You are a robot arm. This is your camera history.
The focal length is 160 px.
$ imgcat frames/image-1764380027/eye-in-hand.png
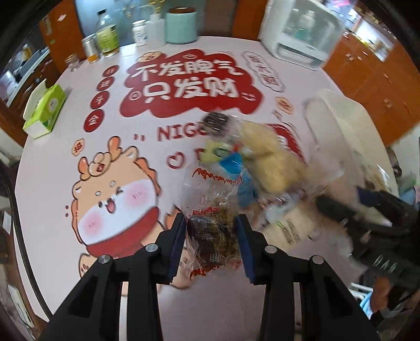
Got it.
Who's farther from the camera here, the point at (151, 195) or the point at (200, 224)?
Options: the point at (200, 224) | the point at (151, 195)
the point at (151, 195)
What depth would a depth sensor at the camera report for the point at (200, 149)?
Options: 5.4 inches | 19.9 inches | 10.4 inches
10.4 inches
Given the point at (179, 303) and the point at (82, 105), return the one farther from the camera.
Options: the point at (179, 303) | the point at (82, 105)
the point at (82, 105)
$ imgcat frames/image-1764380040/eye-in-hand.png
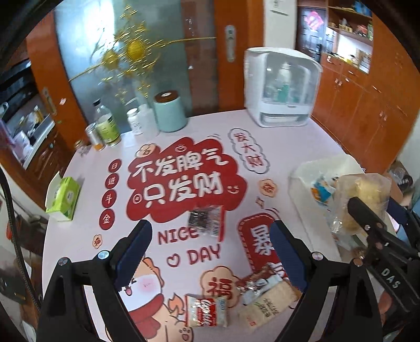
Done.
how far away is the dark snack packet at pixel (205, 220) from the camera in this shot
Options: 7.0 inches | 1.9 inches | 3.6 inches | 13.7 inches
13.7 inches
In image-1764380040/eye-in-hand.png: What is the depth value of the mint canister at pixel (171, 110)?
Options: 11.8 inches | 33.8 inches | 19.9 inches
19.9 inches
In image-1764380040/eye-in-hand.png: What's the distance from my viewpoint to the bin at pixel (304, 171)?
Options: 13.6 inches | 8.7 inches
13.6 inches
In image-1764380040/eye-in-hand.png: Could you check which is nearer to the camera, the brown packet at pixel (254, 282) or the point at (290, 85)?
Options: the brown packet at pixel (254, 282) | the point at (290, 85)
the brown packet at pixel (254, 282)
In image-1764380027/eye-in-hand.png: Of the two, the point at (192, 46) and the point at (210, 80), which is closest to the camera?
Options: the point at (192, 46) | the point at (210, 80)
the point at (210, 80)
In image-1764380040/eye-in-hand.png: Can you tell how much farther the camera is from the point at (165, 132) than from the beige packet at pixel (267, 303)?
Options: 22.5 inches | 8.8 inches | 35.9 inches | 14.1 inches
14.1 inches
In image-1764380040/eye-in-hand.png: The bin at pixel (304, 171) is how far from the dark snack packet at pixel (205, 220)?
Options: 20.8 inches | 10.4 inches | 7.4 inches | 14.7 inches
10.4 inches
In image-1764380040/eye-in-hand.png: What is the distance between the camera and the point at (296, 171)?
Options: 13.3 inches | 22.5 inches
13.3 inches
